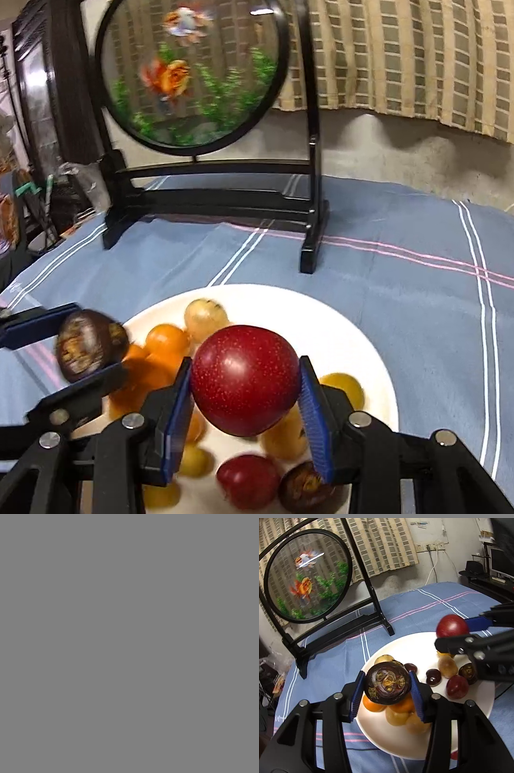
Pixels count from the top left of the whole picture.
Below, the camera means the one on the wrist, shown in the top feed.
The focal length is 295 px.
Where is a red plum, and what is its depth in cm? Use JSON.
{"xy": [244, 380], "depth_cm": 9.1}
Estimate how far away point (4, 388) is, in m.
0.25
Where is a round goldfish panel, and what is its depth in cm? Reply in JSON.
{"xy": [189, 59], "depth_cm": 27.9}
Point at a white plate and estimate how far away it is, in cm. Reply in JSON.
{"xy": [352, 341], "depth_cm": 22.1}
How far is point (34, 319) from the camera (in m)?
0.13
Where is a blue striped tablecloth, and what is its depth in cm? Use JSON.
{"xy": [467, 322], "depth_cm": 22.9}
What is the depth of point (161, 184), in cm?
60.7
